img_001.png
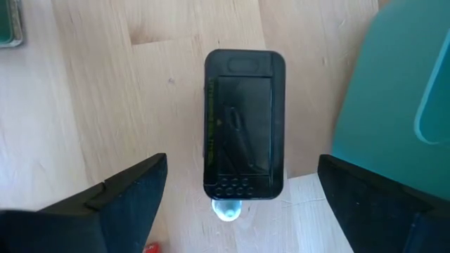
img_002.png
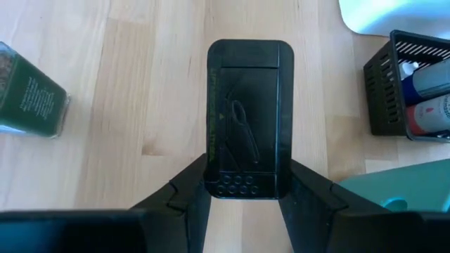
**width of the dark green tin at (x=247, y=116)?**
3.0 cm

